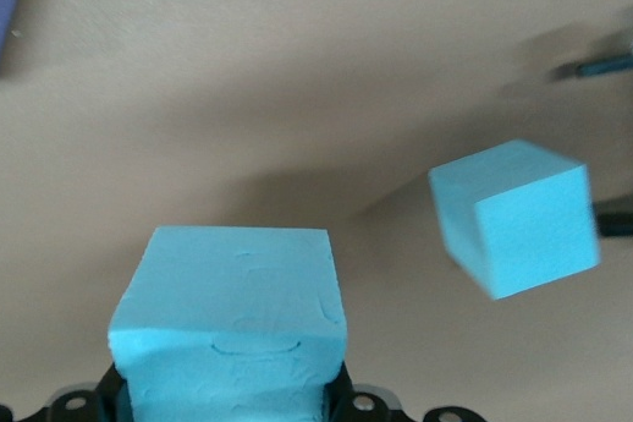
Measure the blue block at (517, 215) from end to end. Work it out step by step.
Actual span ≈ 9.1 cm
Edges: (443, 241), (588, 192)
Span in the image = √((588 − 443)² + (241 − 192)²) = 153 px
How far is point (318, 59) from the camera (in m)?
0.271
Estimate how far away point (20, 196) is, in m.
0.280
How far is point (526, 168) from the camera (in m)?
0.250
